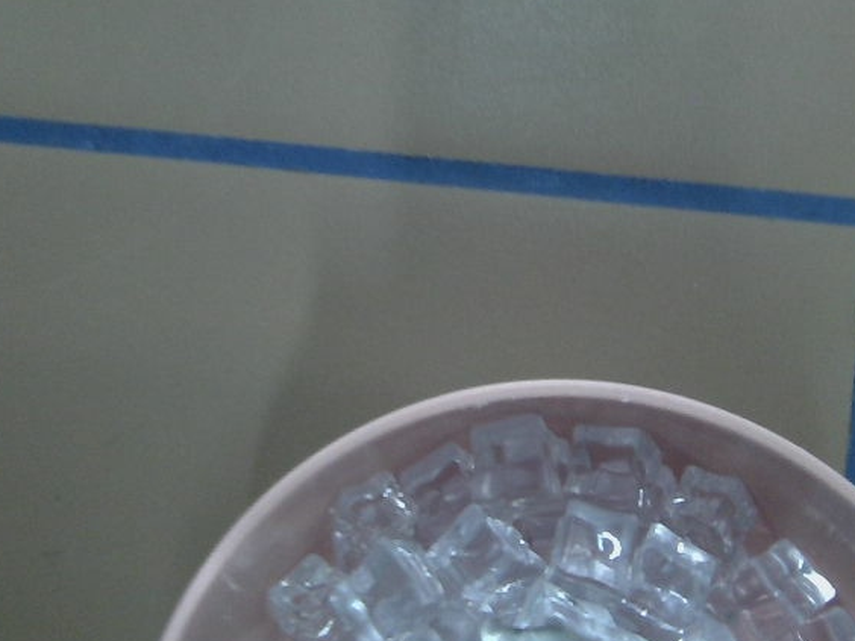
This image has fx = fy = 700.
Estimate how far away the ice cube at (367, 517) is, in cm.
20.5
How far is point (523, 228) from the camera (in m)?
0.255
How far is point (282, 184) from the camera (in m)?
0.259
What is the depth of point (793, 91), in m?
0.252
